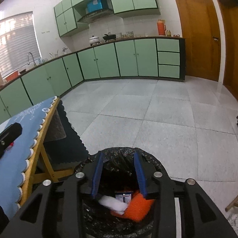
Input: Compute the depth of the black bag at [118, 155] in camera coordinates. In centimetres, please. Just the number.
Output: 40.5
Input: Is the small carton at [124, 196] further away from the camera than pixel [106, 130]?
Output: No.
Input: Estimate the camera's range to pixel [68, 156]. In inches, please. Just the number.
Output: 26.7
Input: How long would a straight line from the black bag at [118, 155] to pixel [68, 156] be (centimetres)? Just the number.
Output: 45.0
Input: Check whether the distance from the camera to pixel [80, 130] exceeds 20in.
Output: Yes.
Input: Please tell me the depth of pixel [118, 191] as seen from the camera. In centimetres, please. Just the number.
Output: 43.2
